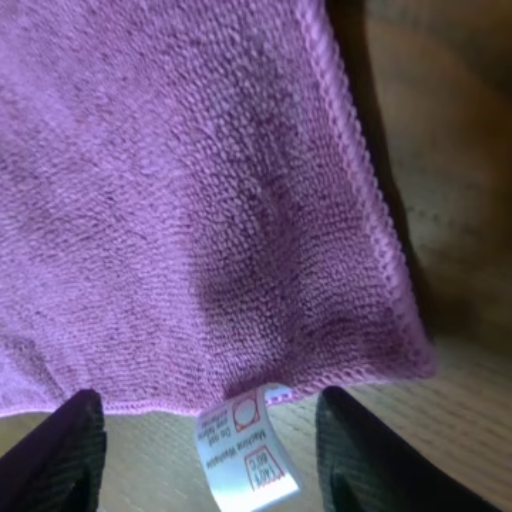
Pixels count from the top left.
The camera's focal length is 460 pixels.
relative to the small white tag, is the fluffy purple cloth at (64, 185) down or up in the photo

up

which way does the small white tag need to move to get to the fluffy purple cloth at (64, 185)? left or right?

left

